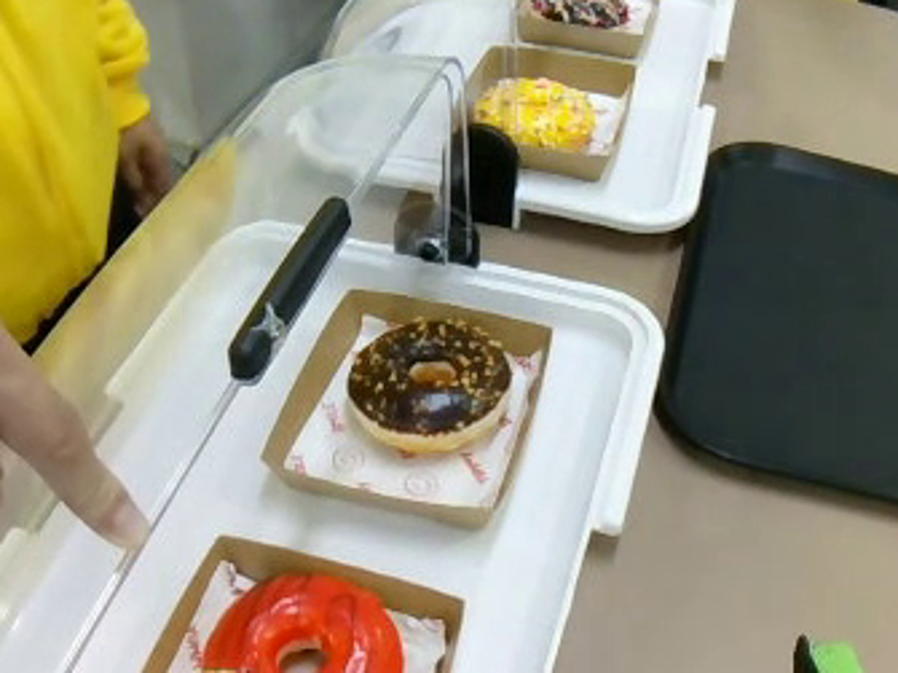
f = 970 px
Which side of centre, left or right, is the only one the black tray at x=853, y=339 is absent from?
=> left
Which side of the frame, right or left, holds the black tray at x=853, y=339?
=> right
